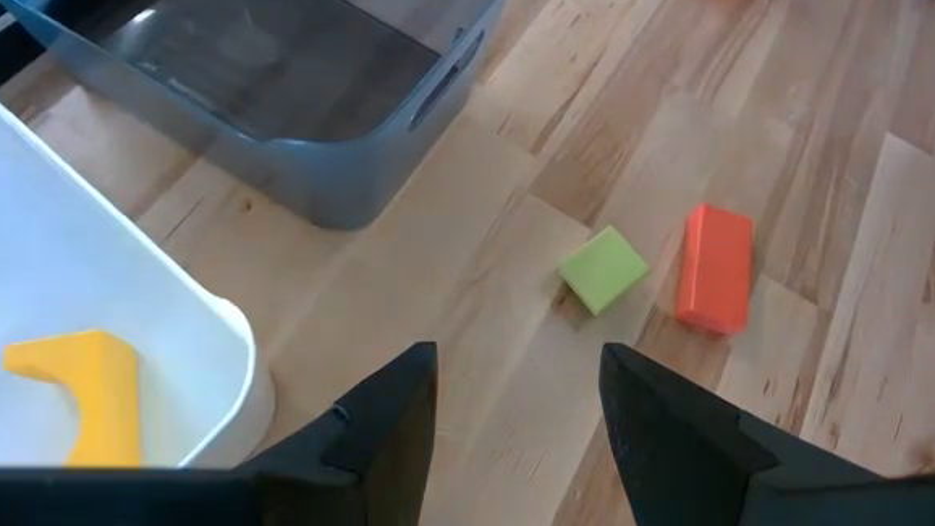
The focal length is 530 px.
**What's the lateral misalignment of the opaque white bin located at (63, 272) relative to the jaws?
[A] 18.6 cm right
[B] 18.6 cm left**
[B]

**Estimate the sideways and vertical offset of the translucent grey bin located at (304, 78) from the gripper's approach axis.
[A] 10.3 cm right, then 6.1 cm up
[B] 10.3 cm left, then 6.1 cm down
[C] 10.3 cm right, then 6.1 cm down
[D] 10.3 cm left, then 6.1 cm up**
[D]

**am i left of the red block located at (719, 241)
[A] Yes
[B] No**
[A]

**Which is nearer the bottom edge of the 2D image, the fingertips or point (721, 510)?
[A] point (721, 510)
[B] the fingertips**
[A]

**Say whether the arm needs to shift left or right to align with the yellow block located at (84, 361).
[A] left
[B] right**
[A]

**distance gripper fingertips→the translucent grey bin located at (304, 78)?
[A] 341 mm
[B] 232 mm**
[B]

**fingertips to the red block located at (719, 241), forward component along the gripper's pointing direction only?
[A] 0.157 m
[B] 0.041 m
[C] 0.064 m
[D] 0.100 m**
[A]

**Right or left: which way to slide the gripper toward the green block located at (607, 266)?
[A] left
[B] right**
[B]

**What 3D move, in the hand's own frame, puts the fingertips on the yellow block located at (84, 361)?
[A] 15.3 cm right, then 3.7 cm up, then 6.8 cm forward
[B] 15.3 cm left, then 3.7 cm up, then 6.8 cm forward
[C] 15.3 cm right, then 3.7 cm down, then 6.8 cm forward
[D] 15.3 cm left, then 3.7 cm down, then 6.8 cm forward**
[D]

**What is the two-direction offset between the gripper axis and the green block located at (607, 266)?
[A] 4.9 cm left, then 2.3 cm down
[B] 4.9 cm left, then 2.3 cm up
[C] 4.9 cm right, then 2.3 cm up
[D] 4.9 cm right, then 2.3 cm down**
[D]

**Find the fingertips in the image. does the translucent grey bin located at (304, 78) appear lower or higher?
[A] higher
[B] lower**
[A]

